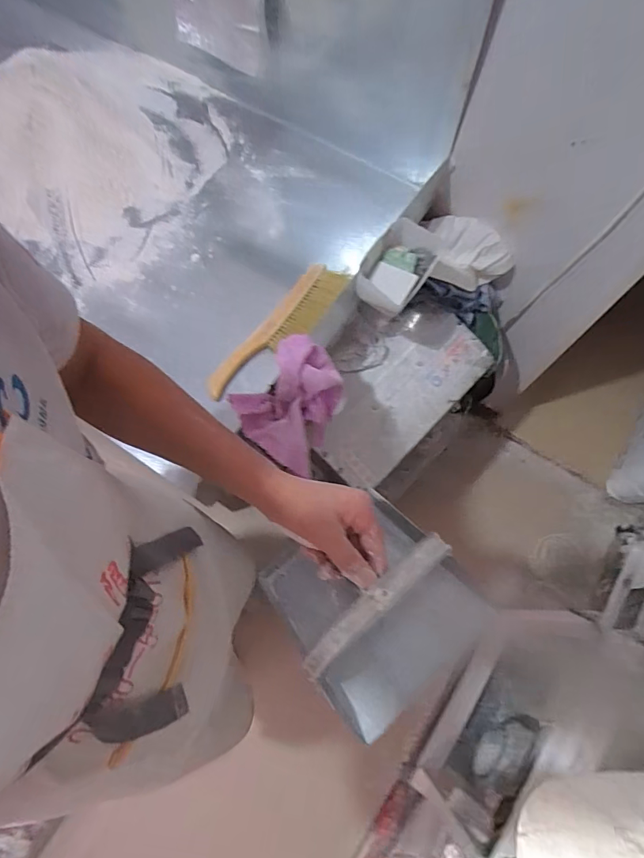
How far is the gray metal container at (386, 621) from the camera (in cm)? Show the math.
Edges: (293, 551), (413, 701)
Real size parallel to the image plane ≈ 20.3 cm
Apparent size = sqrt((413 - 293)^2 + (701 - 551)^2) = 192 px
Focal length ≈ 450 px
Depth = focal length * real size / apparent size = 450 * 20.3 / 192 = 47.6 cm
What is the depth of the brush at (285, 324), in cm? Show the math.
Edges: (336, 272), (217, 401)
Real size parallel to the image plane ≈ 32.4 cm
Apparent size = sqrt((336 - 217)^2 + (401 - 272)^2) = 176 px
Depth = focal length * real size / apparent size = 450 * 32.4 / 176 = 82.8 cm
